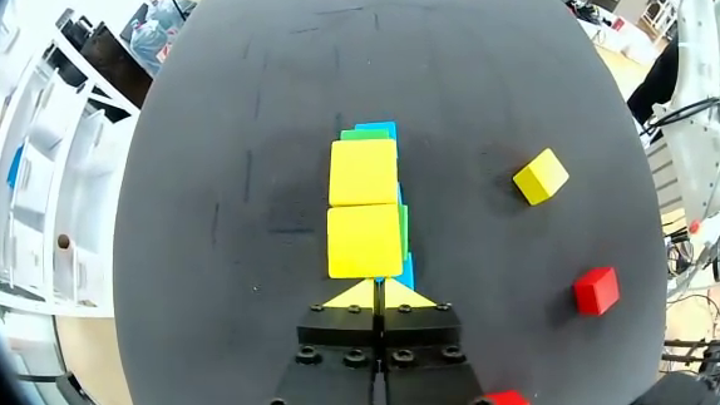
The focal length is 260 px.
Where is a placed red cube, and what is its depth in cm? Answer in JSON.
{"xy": [590, 299], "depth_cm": 14.7}
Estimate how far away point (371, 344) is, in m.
0.072
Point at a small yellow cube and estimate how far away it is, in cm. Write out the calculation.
Location: (361, 164)
Edge pixels: (330, 173), (397, 171)
Span in the image = √((397 − 330)² + (173 − 171)²) = 67 px
True span ≈ 3.0 cm
Distance = focal length × true span ÷ span in the image = 260 × 3.0 ÷ 67 = 11.6 cm
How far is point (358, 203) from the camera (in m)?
0.113
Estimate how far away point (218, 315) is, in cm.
17.4
